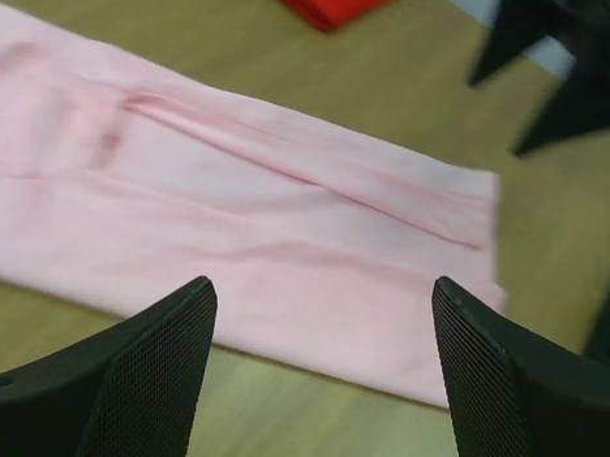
i need the depth for the surface at (421, 456)
Use meters. No need to be exact. Just the number.
0.37

i need the depth for the surface at (33, 51)
Use meters. No need to be exact. Just the number.
0.50

i need the depth for the surface at (89, 77)
Use meters. No need to be exact. Just the number.
0.49

i need the depth for the surface at (373, 219)
Use meters. No need to be exact. Just the number.
0.48

i need the depth for the surface at (171, 380)
Use meters. No need to be exact. Just the number.
0.11

i need the depth for the surface at (236, 374)
Use meters. No need to be exact. Just the number.
0.38

Is the surface at (305, 360) less than 0.8 meters out from the lens?
yes

What's the straight distance from the surface at (236, 374) over to the surface at (421, 456)? Use meters. No need to be exact. Just the number.
0.15

